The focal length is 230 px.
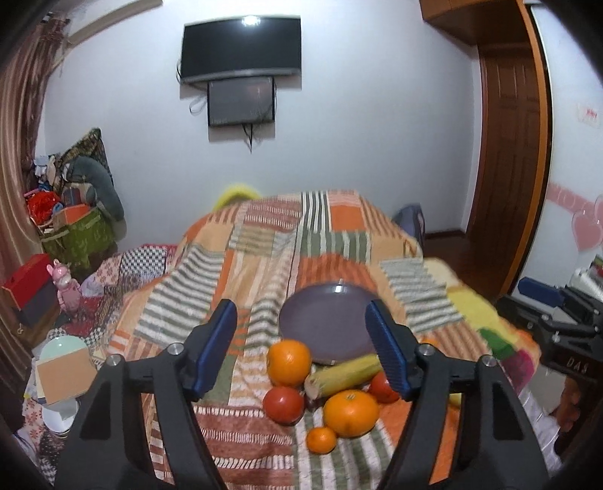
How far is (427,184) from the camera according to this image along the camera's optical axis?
1707mm

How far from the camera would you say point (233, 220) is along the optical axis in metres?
0.663

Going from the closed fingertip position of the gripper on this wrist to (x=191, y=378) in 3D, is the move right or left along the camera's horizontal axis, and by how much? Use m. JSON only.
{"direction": "left", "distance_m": 0.038}

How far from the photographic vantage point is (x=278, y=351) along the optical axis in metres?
0.270

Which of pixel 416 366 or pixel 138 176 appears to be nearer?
pixel 416 366

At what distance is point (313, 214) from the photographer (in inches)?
29.76

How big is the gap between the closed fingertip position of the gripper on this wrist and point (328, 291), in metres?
0.324

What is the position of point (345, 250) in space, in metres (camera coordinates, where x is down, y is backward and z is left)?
(0.019, -0.598, -0.112)

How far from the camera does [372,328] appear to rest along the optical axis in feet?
0.338

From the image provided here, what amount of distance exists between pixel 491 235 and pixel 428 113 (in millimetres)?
1231

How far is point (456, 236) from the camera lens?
1985 millimetres

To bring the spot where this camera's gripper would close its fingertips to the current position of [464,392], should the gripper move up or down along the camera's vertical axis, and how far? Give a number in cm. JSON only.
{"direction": "down", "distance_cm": 2.2}

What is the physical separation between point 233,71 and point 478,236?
7.935 ft

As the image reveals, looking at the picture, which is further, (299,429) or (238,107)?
(238,107)

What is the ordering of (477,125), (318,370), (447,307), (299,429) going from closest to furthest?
1. (299,429)
2. (318,370)
3. (447,307)
4. (477,125)

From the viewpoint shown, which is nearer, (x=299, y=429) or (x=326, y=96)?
(x=299, y=429)

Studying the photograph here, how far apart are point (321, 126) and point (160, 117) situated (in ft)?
3.404

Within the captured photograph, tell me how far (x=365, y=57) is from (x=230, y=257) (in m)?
1.560

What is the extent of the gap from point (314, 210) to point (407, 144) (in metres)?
1.232

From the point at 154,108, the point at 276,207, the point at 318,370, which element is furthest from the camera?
the point at 154,108

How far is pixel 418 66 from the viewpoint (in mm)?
1225

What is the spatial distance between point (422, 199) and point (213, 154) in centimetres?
164.8

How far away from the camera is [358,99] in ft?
4.274

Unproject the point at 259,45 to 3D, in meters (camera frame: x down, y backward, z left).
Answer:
(-1.153, -0.971, 0.252)

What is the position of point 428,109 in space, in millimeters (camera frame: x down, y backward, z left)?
(-1049, -1408, -989)

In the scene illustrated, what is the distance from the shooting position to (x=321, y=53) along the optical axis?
1.112 meters

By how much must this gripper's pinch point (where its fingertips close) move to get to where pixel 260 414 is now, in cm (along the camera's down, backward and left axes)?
(17.2, -8.9, 5.0)
